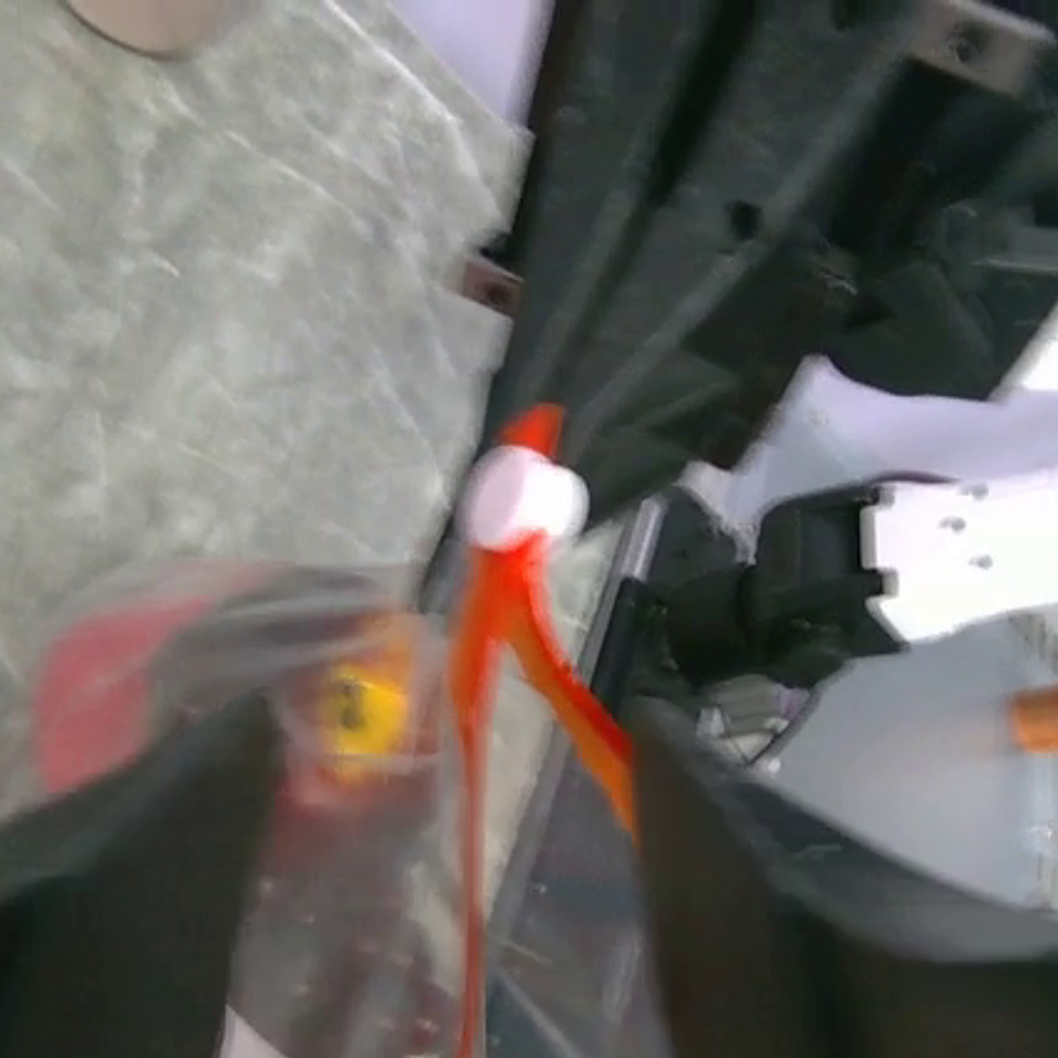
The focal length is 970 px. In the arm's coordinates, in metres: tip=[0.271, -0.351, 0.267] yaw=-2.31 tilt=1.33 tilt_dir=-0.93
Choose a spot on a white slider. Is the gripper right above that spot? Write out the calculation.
White slider: pixel (524, 496)
Where the gripper would land: (31, 864)
Offset right in the picture ≈ 0.001 m
Offset up in the picture ≈ 0.032 m
Picture right, in the arm's axes = (cos(yaw), sin(yaw)) = (cos(-2.31), sin(-2.31)) = (-0.674, -0.739)
Picture up, in the arm's axes = (-sin(yaw), cos(yaw)) = (0.739, -0.674)
Move = offset right · picture right + offset up · picture up = 0.001 · (-0.674, -0.739) + 0.032 · (0.739, -0.674) = (0.023, -0.022) m
Goal = tip + move = (0.271, -0.351) + (0.023, -0.022) = (0.294, -0.373) m
Length of the move = √(0.023² + (-0.022)²) = 0.032 m
Lined up (within 0.02 m)? 0.032 ≥ 0.02, so no
